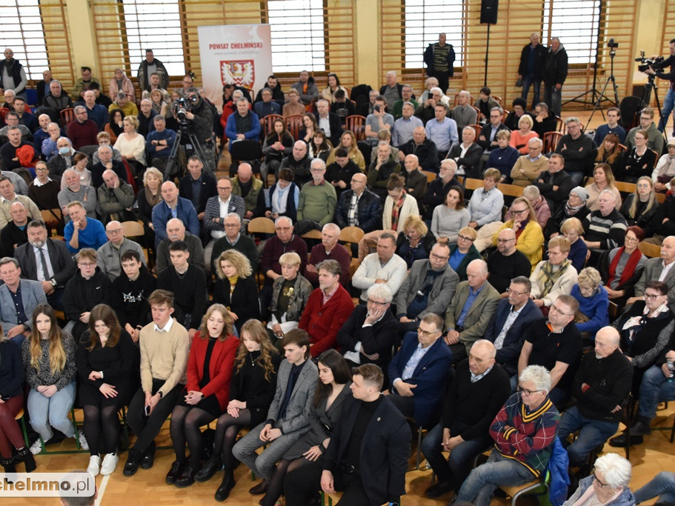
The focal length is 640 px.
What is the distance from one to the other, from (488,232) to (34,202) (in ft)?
14.7

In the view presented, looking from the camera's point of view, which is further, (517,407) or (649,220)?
(649,220)

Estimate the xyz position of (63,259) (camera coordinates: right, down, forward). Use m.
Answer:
(-2.27, 0.06, 5.26)

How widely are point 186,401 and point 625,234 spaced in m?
3.59

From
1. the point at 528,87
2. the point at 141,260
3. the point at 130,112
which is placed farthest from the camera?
the point at 528,87

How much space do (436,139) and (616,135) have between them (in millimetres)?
2090

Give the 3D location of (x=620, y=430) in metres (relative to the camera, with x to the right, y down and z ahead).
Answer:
(1.71, 1.07, 3.91)

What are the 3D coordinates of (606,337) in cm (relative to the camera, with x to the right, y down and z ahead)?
(153, 48, 366)

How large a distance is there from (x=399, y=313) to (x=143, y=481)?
210cm

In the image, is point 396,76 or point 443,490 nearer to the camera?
point 443,490

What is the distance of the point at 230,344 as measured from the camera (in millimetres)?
4098

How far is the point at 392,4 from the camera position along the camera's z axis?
11551mm

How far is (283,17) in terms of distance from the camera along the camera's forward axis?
11687 mm

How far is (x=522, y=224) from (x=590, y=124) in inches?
242

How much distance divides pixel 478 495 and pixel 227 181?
3.68m

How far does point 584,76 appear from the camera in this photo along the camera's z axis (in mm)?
12062

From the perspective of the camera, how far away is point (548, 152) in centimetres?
786

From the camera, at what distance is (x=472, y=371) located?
3.68 metres

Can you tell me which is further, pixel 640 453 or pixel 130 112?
pixel 130 112

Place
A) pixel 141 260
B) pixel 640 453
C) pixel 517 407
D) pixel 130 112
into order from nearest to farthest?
pixel 517 407
pixel 640 453
pixel 141 260
pixel 130 112

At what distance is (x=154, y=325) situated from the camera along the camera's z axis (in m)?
4.25

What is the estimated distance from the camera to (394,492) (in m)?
3.31

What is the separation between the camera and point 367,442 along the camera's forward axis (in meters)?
3.30
